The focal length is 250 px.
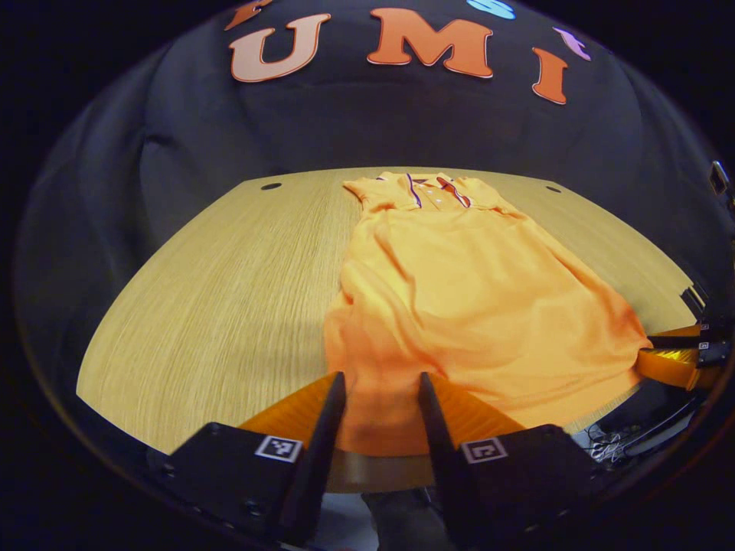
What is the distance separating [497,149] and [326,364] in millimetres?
819

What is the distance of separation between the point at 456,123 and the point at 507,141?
0.190m

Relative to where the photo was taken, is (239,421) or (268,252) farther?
(268,252)

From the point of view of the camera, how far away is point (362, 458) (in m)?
0.109

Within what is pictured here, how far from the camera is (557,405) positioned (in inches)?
4.44

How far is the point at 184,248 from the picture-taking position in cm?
32.8

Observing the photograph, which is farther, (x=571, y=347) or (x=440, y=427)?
(x=571, y=347)

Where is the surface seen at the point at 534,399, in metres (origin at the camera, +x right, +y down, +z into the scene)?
(0.116, 0.099, 0.122)

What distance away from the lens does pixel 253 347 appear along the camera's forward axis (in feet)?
0.588

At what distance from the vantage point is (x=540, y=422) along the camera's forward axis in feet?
0.347

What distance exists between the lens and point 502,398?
0.422 feet

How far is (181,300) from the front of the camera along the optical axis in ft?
0.736

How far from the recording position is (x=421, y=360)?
0.161 meters

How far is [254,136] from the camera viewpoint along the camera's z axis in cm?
56.9

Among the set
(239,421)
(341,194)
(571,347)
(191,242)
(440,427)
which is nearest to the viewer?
(440,427)

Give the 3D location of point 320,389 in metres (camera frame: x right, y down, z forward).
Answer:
(-0.027, 0.071, 0.120)

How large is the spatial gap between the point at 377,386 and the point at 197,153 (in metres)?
0.814

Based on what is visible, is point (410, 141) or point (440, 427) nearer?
point (440, 427)

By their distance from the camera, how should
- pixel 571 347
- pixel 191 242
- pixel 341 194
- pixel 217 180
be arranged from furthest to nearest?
pixel 217 180 → pixel 341 194 → pixel 191 242 → pixel 571 347

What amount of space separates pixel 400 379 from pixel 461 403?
54 mm

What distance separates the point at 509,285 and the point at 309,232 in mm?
266

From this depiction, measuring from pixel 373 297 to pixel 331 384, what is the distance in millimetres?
96

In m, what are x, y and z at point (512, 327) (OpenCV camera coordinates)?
(0.122, 0.049, 0.177)
